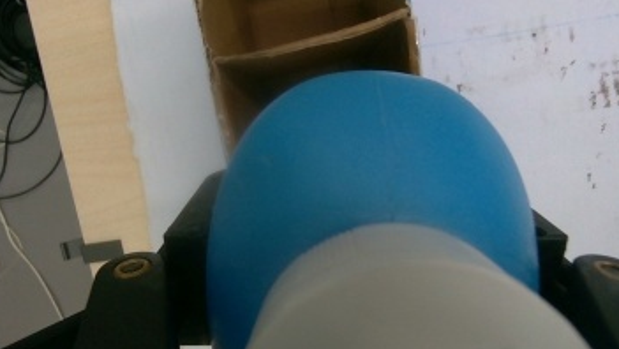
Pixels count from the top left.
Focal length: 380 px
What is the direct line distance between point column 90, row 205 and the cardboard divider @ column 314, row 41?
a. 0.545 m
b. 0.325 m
b

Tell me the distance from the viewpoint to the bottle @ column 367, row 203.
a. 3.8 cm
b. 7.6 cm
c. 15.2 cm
b

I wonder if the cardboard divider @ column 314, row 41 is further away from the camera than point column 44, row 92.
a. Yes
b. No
b

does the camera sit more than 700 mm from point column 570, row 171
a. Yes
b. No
b

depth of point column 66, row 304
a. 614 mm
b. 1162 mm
b

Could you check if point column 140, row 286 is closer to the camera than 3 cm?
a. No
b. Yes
a

